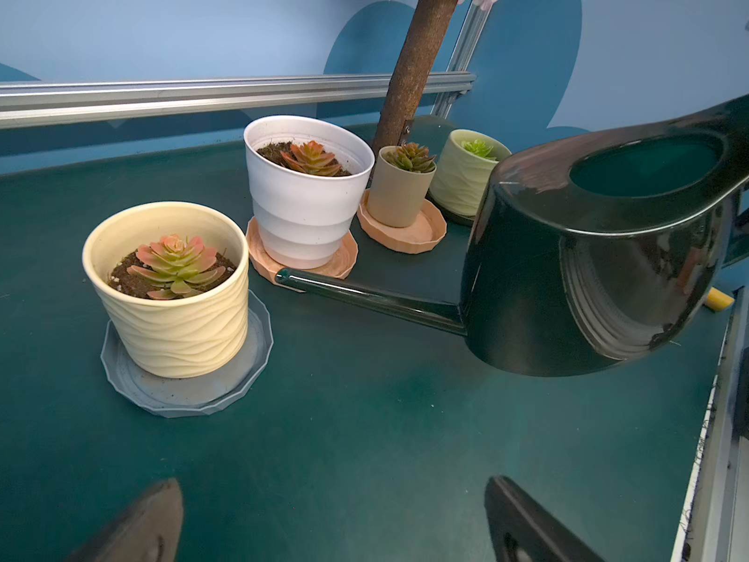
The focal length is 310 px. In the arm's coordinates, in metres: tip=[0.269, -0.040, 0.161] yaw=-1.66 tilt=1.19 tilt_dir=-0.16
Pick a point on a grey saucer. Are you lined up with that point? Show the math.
Grey saucer: at (182, 399)
Where the gripper would land if lowered straight down: (293, 541)
Error right in the image ≈ -0.096 m
Error up in the image ≈ 0.085 m
Image right, in the arm's axes = (cos(yaw), sin(yaw)) = (cos(-1.66), sin(-1.66)) = (-0.089, -0.996)
Image up, in the arm's axes = (-sin(yaw), cos(yaw)) = (0.996, -0.089)
Move = error right · image right + error up · image up = -0.096 · (-0.089, -0.996) + 0.085 · (0.996, -0.089) = (0.093, 0.088) m
New position = tip + move = (0.269, -0.040) + (0.093, 0.088) = (0.362, 0.048) m
Distance to move = √(0.093² + 0.088²) = 0.128 m
Lined up (within 0.02 m)? 0.128 ≥ 0.02, so no
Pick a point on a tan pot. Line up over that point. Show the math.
Tan pot: at (400, 195)
Where the gripper would land if lowered straight down: (293, 541)
Error right in the image ≈ 0.110 m
Error up in the image ≈ 0.356 m
Image right, in the arm's axes = (cos(yaw), sin(yaw)) = (cos(-1.66), sin(-1.66)) = (-0.089, -0.996)
Image up, in the arm's axes = (-sin(yaw), cos(yaw)) = (0.996, -0.089)
Move = error right · image right + error up · image up = 0.110 · (-0.089, -0.996) + 0.356 · (0.996, -0.089) = (0.345, -0.141) m
New position = tip + move = (0.269, -0.040) + (0.345, -0.141) = (0.614, -0.181) m
Distance to move = √(0.345² + (-0.141)²) = 0.373 m
Lined up already (within 0.02 m)? 0.373 ≥ 0.02, so no
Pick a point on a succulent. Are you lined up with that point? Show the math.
Succulent: at (175, 265)
Where the gripper would land if lowered straight down: (293, 541)
Error right in the image ≈ -0.106 m
Error up in the image ≈ 0.145 m
Image right, in the arm's axes = (cos(yaw), sin(yaw)) = (cos(-1.66), sin(-1.66)) = (-0.089, -0.996)
Image up, in the arm's axes = (-sin(yaw), cos(yaw)) = (0.996, -0.089)
Move = error right · image right + error up · image up = -0.106 · (-0.089, -0.996) + 0.145 · (0.996, -0.089) = (0.154, 0.093) m
New position = tip + move = (0.269, -0.040) + (0.154, 0.093) = (0.423, 0.053) m
Distance to move = √(0.154² + 0.093²) = 0.180 m
Lined up (within 0.02 m)? 0.180 ≥ 0.02, so no
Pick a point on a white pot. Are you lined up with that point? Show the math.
White pot: at (304, 218)
Where the gripper would land if lowered straight down: (293, 541)
Error right in the image ≈ -0.017 m (measured in the arm's xy plane; from this camera angle, the point appears right of the landing spot)
Error up in the image ≈ 0.231 m
Image right, in the arm's axes = (cos(yaw), sin(yaw)) = (cos(-1.66), sin(-1.66)) = (-0.089, -0.996)
Image up, in the arm's axes = (-sin(yaw), cos(yaw)) = (0.996, -0.089)
Move = error right · image right + error up · image up = -0.017 · (-0.089, -0.996) + 0.231 · (0.996, -0.089) = (0.232, -0.004) m
New position = tip + move = (0.269, -0.040) + (0.232, -0.004) = (0.501, -0.044) m
Distance to move = √(0.232² + (-0.004)²) = 0.232 m
Lined up (within 0.02 m)? 0.232 ≥ 0.02, so no
